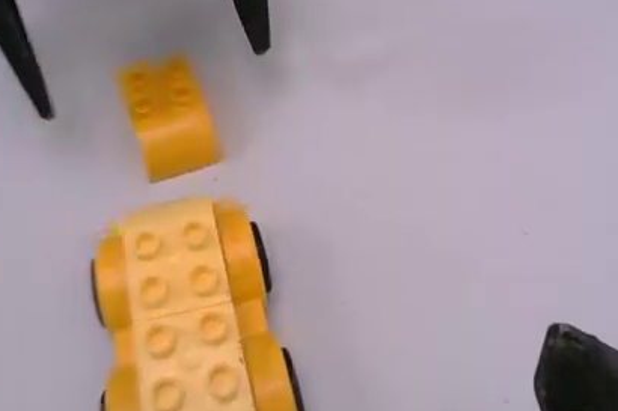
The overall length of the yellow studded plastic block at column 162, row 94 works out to 2.1 in.
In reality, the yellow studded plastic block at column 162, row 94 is 1.2 in wide.
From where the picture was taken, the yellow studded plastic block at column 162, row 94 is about 10.2 in away.
